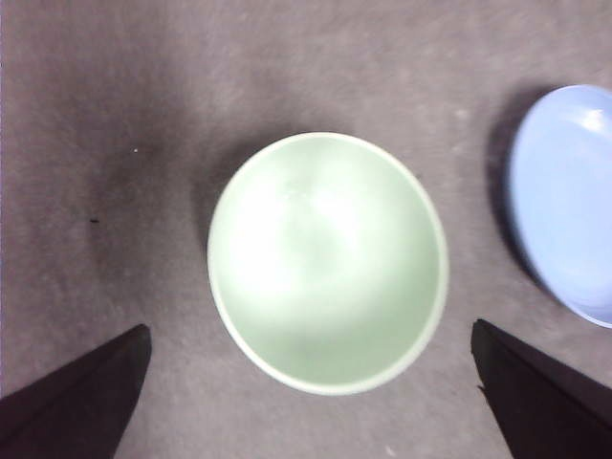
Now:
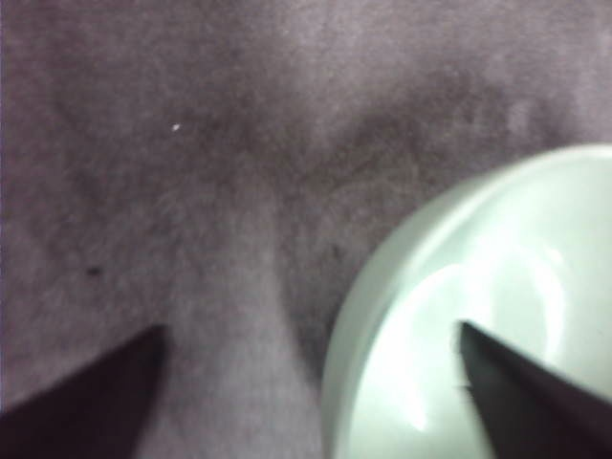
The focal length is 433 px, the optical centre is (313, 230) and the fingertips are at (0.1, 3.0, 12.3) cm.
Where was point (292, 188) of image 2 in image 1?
[199, 179]
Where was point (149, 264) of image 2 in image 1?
[124, 217]
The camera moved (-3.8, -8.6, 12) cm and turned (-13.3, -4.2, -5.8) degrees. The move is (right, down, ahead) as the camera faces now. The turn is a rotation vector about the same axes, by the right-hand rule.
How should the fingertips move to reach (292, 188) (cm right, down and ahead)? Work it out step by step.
Match in image 1: (199, 179)
Lens distortion: small
With the camera's turn undone = (199, 179) rotated by (13.3, 4.2, 5.8) degrees = (238, 64)
Disparity in y = 64 - 188 = -124 px
Pixels from centre = 64 - 230 = -166 px
Depth = (focal length * move down - pixels from centre * move ahead) / disparity = (433 * (-8.6) - (-166) * 12) / (-124) = (-3723.8 - (-1992)) / (-124) = -1731.8 / (-124) = 14.0 cm
Right of the camera = (x - centre x) * depth / focal length = (292 - 313) * 14.0 / 433 = -0.7 cm
Down from the camera = (y - centre y) * depth / focal length = (188 - 230) * 14.0 / 433 = -1.4 cm
From the fingertips = (right, down, depth) - fingertips = (-0.7, -1.4, 14.0) - (0.1, 3.0, 12.3) = (-0.8, -4.4, 1.7) cm
Is that point where the fingertips would close? no
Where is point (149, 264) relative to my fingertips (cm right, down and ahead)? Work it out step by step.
Match in image 1: (124, 217)
Lens distortion: small
With the camera's turn undone = (124, 217) rotated by (13.3, 4.2, 5.8) degrees = (162, 98)
Disparity in y = 98 - 264 = -166 px
Pixels from centre = 98 - 230 = -132 px
Depth = (focal length * move down - pixels from centre * move ahead) / disparity = (433 * (-8.6) - (-132) * 12) / (-166) = (-3723.8 - (-1584)) / (-166) = -2139.8 / (-166) = 12.9 cm
Right of the camera = (x - centre x) * depth / focal length = (149 - 313) * 12.9 / 433 = -4.9 cm
Down from the camera = (y - centre y) * depth / focal length = (264 - 230) * 12.9 / 433 = 1.0 cm
From the fingertips = (right, down, depth) - fingertips = (-4.9, 1.0, 12.9) - (0.1, 3.0, 12.3) = (-5.0, -2.0, 0.6) cm
Is that point where the fingertips would close? maybe
